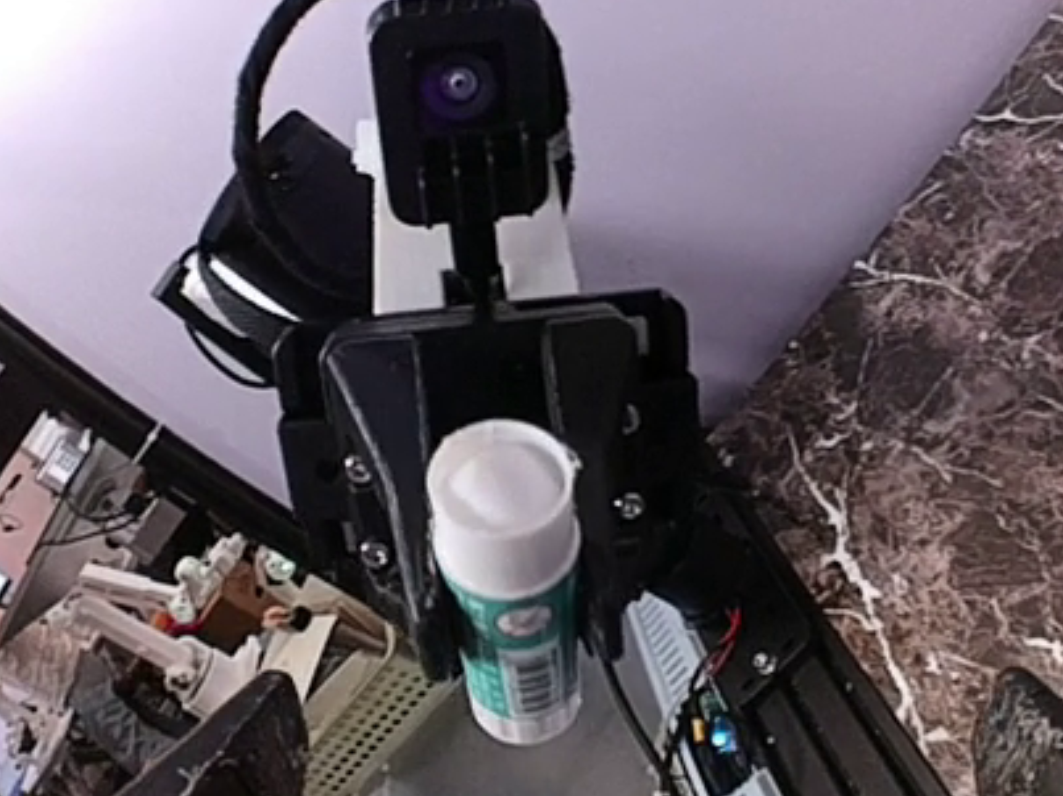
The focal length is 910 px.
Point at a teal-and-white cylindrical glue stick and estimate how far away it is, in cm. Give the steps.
Position in the image: (499, 478)
Opposite edges: (450, 584), (577, 579)
Size in the image = sqrt((577 - 450)^2 + (584 - 579)^2) = 127 px
True size ≈ 1.9 cm
Distance from the camera = focal length * true size / size in the image = 910 * 1.9 / 127 = 13.6 cm
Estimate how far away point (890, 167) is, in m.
0.757
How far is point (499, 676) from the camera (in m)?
0.138
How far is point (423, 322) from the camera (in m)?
0.205
